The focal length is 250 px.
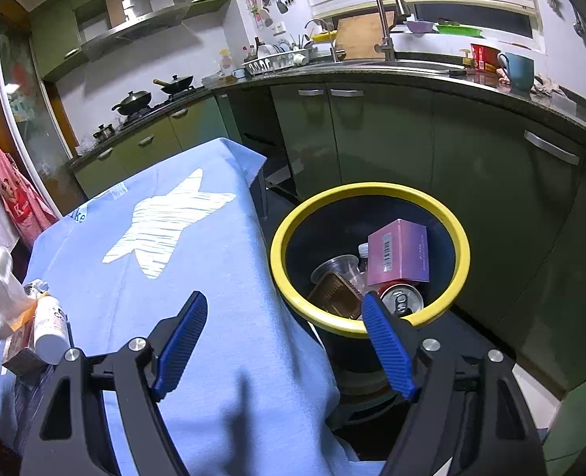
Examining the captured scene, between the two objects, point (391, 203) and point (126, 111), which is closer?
point (391, 203)

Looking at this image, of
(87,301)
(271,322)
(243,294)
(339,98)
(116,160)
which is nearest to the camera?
(271,322)

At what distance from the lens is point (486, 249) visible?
532mm

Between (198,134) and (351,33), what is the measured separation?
131.6 cm

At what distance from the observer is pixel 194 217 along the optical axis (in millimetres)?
288

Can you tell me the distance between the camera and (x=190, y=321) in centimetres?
9.1

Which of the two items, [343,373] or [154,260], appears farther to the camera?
[343,373]

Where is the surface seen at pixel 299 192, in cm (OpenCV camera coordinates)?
(3.7, -25.2, 135.9)

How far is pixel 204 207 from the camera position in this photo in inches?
11.85

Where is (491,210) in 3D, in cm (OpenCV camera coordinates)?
(50.0, -6.6, 46.4)

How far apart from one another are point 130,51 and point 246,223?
2.372 m

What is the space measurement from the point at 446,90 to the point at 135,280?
0.665 metres

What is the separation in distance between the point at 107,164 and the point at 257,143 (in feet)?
3.717

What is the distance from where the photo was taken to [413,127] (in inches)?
21.48

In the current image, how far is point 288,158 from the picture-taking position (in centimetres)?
124.9

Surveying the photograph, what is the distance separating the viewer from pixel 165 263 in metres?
0.235

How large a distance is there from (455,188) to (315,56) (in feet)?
4.224

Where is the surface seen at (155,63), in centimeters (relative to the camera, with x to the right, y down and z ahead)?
(-121.8, -156.1, 152.6)

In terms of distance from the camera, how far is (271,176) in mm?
1576

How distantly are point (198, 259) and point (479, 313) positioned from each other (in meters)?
0.904

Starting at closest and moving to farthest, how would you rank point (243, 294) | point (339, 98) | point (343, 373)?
point (243, 294)
point (343, 373)
point (339, 98)

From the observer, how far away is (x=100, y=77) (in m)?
1.283

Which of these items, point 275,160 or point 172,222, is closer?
point 172,222
